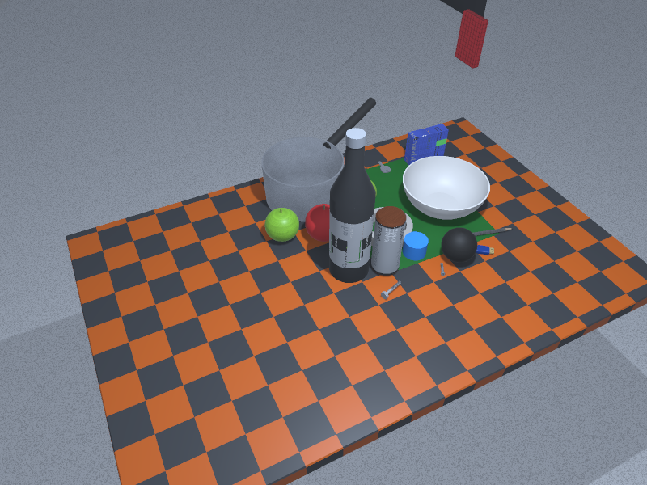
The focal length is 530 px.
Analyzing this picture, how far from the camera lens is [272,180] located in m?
1.04

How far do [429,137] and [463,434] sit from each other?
94.2 cm

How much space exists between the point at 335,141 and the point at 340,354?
482 mm

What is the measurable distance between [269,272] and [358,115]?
424 mm

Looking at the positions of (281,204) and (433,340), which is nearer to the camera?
(433,340)

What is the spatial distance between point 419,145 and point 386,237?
36.4 cm

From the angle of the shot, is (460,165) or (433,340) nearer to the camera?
(433,340)

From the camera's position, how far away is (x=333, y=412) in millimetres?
799

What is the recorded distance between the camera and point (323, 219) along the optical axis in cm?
100.6

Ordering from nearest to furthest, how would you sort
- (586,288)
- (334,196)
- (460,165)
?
(334,196) < (586,288) < (460,165)

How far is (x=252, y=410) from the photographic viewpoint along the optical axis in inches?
31.56

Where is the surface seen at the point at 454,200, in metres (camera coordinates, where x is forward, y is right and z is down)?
(1.137, 0.283, -0.091)

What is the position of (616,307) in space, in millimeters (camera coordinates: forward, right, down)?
(939, 521, 116)

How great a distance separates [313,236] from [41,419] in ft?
3.93

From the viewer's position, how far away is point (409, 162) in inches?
48.04

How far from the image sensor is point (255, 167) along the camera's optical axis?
2.54 metres

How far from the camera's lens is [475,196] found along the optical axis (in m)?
1.11

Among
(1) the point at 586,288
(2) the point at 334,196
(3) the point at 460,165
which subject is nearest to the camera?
(2) the point at 334,196

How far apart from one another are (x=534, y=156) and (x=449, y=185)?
166.6 centimetres

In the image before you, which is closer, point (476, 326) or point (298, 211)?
point (476, 326)

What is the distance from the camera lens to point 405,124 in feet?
9.22

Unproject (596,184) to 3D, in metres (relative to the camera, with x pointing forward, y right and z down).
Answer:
(2.455, 1.268, -0.269)

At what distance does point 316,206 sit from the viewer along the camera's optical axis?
40.55 inches
